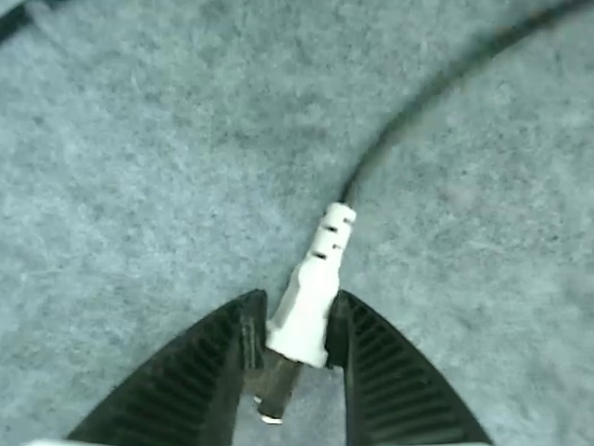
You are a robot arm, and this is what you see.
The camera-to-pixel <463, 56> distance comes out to 127 mm.
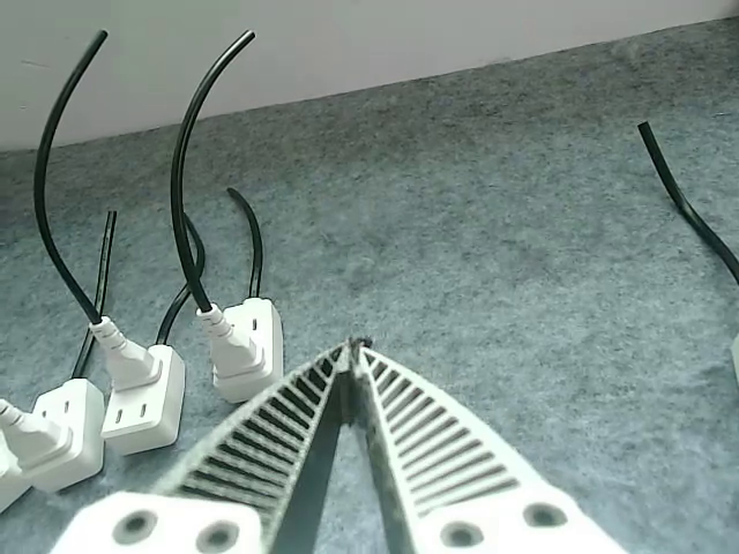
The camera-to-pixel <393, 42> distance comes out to 408 mm.
